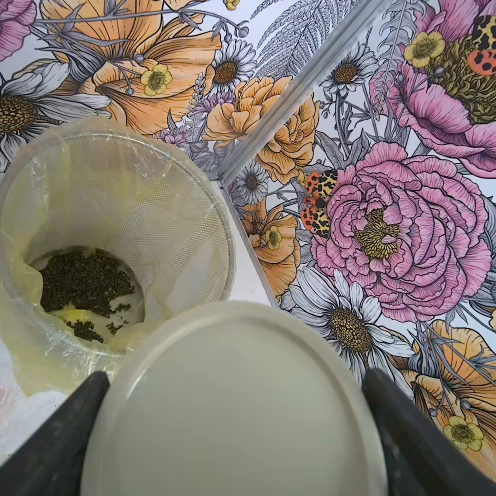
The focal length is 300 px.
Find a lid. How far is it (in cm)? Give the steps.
Pixel: (234, 412)
Edge pixels: (104, 399), (364, 399)
Size in the image = 364 − 104 = 260 px
Real size ≈ 7.2 cm
Distance from the camera = focal length × real size ÷ size in the image = 300 × 7.2 ÷ 260 = 8.3 cm
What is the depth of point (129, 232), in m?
0.53
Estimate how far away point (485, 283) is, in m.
0.53
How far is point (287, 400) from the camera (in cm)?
8.4
